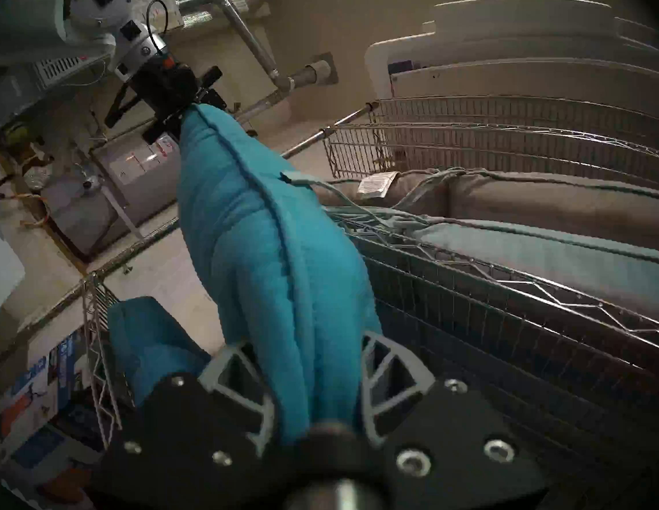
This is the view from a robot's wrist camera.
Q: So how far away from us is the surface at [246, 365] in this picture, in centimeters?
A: The distance from the camera to the surface at [246, 365] is 8.4 cm.
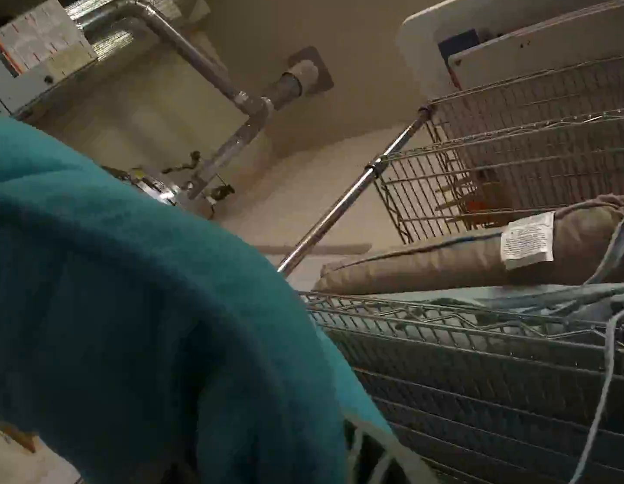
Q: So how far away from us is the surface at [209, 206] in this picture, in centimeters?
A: The distance from the camera to the surface at [209, 206] is 262.1 cm.
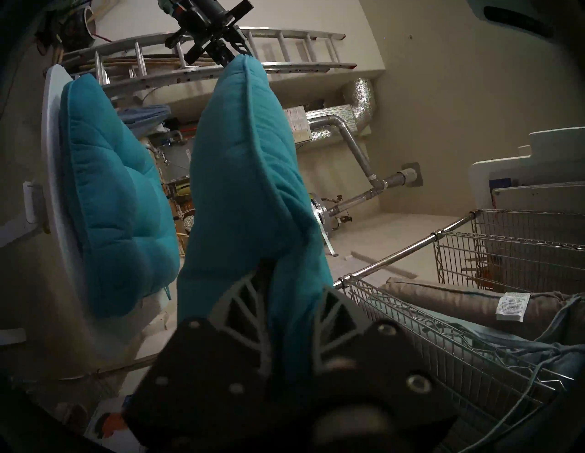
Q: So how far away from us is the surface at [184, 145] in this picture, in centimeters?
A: The distance from the camera to the surface at [184, 145] is 196.5 cm.
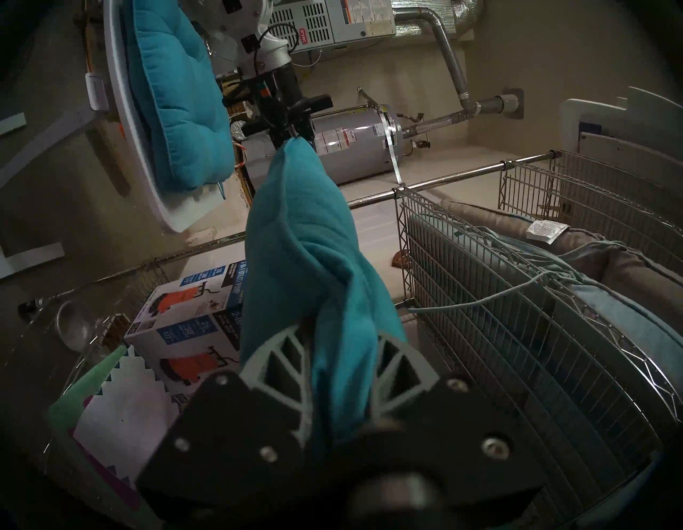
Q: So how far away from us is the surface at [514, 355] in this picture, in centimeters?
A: The distance from the camera to the surface at [514, 355] is 43.5 cm.
